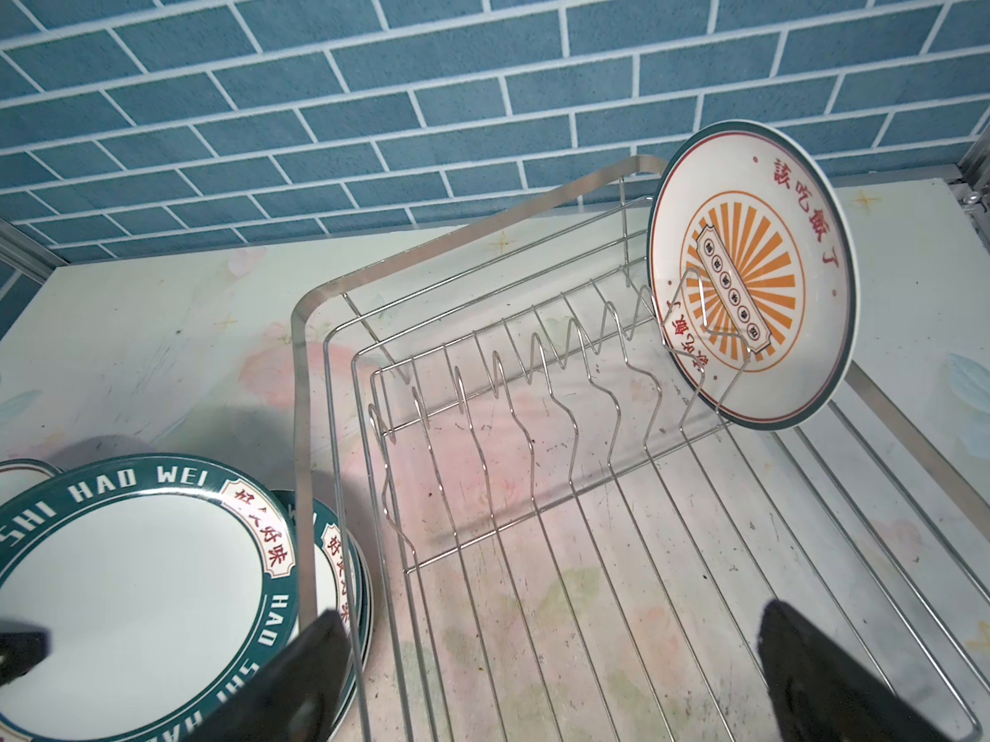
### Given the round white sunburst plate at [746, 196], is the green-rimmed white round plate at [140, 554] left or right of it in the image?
Left

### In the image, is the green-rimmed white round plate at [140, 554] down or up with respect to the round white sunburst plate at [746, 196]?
Down

